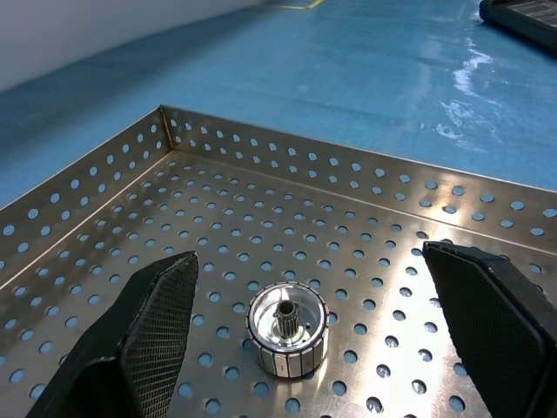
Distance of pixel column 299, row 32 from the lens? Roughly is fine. 55 centimetres or so.
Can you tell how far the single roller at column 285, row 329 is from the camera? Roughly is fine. Somewhere near 15 centimetres.
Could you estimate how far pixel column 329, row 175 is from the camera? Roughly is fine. About 25 centimetres from the camera.
